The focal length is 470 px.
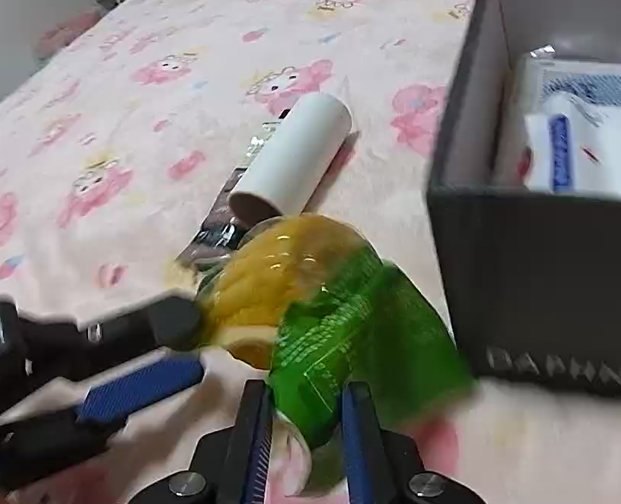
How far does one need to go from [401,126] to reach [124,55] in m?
0.55

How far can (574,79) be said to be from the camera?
0.775 feet

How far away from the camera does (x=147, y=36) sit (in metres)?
0.69

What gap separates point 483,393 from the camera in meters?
0.18

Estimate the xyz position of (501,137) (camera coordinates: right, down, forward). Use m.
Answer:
(0.099, -0.060, 0.226)

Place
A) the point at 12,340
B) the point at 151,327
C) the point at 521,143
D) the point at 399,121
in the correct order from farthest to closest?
the point at 399,121 > the point at 521,143 > the point at 151,327 > the point at 12,340

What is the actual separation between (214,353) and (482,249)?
15.1 centimetres

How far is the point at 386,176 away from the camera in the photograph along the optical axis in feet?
0.92

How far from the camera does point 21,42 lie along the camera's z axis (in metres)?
1.82

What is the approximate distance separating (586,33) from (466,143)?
19.5 centimetres

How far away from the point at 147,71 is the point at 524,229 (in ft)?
1.84

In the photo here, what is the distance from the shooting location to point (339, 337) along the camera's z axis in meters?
0.14

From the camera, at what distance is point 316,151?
28.9 cm

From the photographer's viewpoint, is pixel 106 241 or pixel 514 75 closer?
pixel 514 75

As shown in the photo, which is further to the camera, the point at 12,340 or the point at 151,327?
the point at 151,327

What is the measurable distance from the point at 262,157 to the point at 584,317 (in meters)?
0.20

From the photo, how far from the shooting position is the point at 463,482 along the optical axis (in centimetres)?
15.5

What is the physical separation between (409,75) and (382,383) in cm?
26.4

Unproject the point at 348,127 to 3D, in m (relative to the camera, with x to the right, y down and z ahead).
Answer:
(0.026, -0.086, 0.315)

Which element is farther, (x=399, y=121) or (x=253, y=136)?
(x=253, y=136)

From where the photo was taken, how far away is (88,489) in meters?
0.20

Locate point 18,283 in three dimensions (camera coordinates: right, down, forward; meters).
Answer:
(-0.247, 0.024, 0.343)

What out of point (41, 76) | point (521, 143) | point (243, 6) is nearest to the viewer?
point (521, 143)
